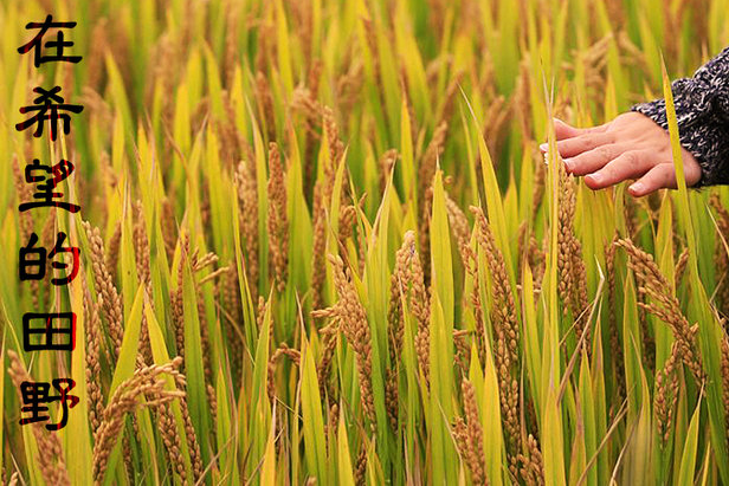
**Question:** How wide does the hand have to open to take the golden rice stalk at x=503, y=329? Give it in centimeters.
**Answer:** roughly 2.1 cm

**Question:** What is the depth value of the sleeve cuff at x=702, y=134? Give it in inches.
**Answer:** I'd say 66.6 in.

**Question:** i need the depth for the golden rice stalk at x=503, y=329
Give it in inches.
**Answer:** About 63.5 in from the camera.

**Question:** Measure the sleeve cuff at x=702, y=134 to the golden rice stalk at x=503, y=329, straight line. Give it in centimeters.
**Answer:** 26.5 cm or so.

